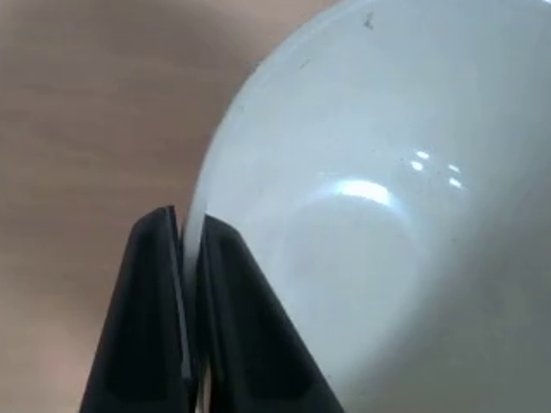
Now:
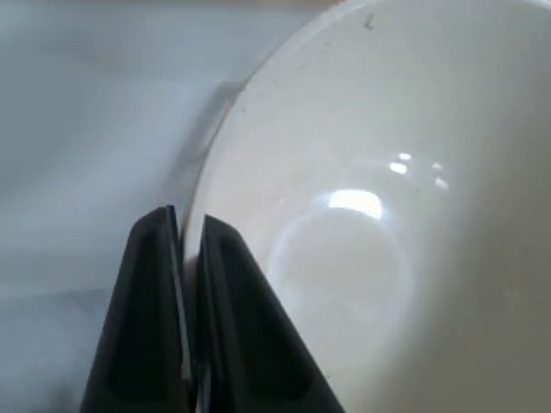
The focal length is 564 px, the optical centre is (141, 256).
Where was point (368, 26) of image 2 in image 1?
moved
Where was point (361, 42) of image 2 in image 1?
moved
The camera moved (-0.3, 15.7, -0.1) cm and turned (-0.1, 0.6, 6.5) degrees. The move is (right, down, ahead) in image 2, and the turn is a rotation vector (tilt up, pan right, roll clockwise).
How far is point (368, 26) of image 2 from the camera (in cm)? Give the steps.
In image 1: it moved, so can't triangulate
Depth by eye ≈ 13.0 cm
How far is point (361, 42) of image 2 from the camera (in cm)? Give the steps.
In image 1: it moved, so can't triangulate
Depth by eye ≈ 13.5 cm
